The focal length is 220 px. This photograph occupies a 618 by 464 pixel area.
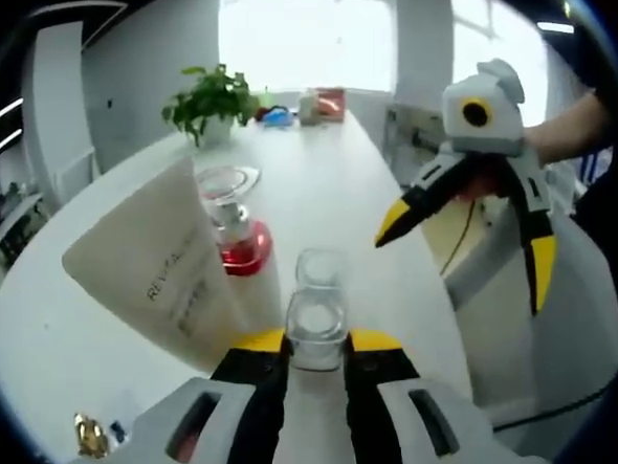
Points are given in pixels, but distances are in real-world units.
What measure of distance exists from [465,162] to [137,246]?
237mm

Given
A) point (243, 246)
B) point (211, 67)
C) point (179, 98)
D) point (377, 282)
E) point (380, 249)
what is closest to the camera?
point (243, 246)

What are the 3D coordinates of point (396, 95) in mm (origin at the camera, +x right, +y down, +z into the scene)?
(891, -1371, 1823)

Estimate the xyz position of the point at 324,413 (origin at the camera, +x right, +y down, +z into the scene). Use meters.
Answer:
(0.014, 0.155, 0.144)

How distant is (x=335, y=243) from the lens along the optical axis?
0.318 metres

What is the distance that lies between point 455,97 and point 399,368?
19.0 centimetres

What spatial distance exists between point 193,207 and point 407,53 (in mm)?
2523

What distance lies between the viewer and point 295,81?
6.085 feet

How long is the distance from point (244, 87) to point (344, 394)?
36.93 inches

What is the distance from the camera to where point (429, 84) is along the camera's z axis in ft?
5.571

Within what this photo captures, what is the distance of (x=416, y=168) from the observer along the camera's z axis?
2033mm

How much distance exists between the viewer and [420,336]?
0.197 meters

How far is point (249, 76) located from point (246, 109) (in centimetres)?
157.2

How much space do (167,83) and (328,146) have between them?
2.383m

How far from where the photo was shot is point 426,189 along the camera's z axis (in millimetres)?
182

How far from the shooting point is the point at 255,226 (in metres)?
0.129

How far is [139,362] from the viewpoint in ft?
0.519

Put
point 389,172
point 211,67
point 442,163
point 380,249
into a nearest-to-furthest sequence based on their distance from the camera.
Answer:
point 442,163
point 380,249
point 389,172
point 211,67

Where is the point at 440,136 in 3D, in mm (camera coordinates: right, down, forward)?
(1327, -951, 1810)

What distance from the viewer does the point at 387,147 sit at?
2.055 metres

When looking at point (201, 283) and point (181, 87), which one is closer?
point (201, 283)

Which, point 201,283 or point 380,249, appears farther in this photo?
point 380,249

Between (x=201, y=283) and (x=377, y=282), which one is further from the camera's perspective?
(x=377, y=282)
